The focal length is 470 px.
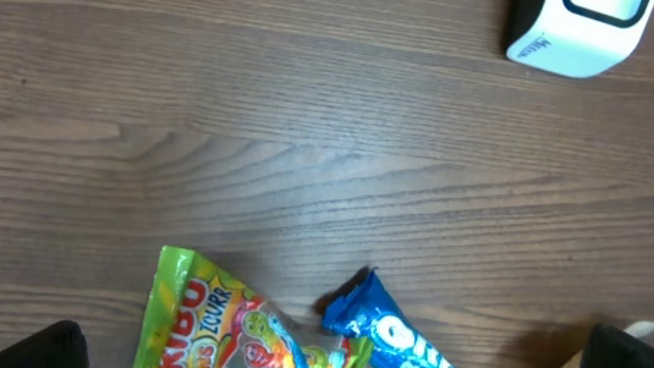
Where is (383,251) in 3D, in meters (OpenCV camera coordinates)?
(0.046, 0.055, 0.384)

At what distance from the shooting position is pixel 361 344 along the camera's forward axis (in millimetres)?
346

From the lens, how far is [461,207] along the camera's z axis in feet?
1.31

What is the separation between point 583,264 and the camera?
0.42 meters

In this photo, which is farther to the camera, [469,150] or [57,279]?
[469,150]

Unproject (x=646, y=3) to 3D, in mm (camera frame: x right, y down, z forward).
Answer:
(244, -138, 355)

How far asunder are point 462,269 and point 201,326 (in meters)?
0.22

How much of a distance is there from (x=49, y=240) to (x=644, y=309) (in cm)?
50.8

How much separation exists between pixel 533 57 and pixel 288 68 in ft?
0.68

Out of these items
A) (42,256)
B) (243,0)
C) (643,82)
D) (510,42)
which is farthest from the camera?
(643,82)

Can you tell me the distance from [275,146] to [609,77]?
317 mm

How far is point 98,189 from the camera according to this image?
0.34 m

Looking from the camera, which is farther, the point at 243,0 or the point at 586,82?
the point at 586,82

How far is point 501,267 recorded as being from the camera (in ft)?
1.32

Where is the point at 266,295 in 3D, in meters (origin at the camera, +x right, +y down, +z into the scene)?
(-0.047, 0.086, 0.366)

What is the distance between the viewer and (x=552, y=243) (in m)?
0.41

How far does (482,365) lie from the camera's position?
39.7 cm

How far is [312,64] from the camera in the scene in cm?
37.9

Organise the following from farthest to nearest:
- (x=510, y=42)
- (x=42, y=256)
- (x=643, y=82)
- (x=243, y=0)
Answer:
1. (x=643, y=82)
2. (x=510, y=42)
3. (x=243, y=0)
4. (x=42, y=256)

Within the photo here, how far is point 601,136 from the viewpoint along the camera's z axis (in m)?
0.43

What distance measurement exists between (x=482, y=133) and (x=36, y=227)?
35.9cm

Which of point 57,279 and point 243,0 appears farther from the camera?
point 243,0

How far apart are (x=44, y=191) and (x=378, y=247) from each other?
0.841 ft
